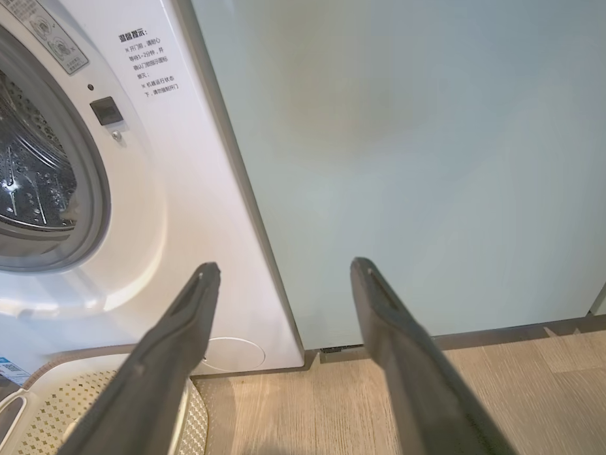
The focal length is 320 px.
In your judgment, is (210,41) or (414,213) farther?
(414,213)

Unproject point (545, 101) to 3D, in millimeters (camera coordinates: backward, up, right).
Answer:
(-269, 106, 204)

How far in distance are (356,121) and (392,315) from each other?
225 mm

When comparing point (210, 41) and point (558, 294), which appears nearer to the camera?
point (210, 41)

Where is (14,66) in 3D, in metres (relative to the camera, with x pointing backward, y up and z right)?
(-0.248, 0.138, -0.246)

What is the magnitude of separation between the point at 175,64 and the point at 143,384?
247mm

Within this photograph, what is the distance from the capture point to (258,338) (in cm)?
47.9

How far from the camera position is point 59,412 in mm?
498

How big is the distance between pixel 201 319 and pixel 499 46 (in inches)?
11.30

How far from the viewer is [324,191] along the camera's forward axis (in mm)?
317

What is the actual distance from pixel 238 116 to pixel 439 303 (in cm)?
35.1

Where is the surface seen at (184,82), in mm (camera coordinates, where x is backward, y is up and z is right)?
(-248, 116, -94)

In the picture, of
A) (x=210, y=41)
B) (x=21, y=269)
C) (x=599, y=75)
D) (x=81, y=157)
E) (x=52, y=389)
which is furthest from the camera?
(x=52, y=389)

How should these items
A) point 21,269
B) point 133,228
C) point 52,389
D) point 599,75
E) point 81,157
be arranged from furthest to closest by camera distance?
point 52,389 > point 21,269 > point 133,228 > point 81,157 > point 599,75

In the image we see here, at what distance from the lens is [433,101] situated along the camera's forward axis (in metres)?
0.265

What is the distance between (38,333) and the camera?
46.9 cm

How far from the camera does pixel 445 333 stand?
48.1 cm

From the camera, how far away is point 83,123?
0.943 feet

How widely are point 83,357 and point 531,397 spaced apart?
700 mm

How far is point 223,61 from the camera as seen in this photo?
0.785 feet

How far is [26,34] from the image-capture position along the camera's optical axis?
236 mm

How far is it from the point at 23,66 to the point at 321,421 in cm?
57.0

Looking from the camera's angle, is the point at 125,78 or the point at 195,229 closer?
the point at 125,78
